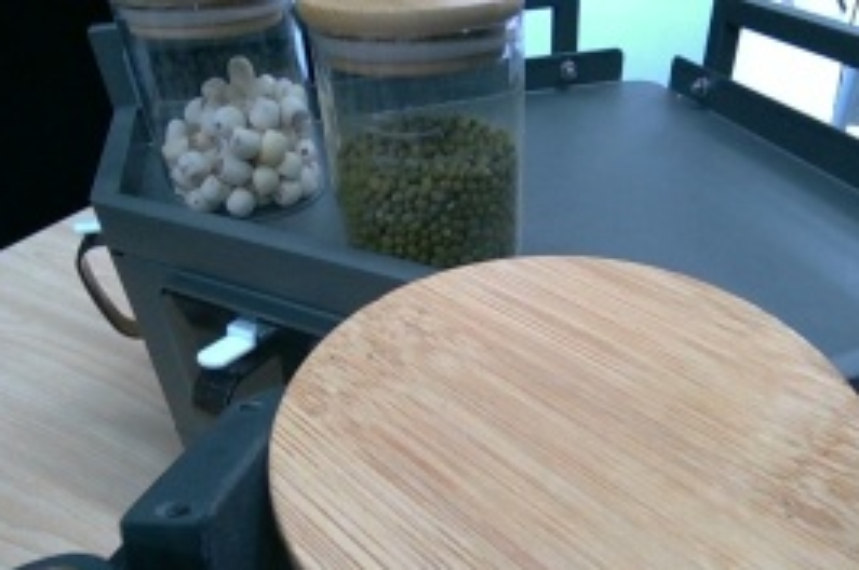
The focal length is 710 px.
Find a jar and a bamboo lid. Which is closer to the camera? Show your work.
Jar: at (416, 56), depth ≈ 18.9 cm
Bamboo lid: at (581, 480), depth ≈ 6.1 cm
Compare the depths: 6.1 < 18.9
Closer to the camera: bamboo lid
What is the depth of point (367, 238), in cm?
22.9
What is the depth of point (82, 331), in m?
0.45
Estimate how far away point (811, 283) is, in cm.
23.6
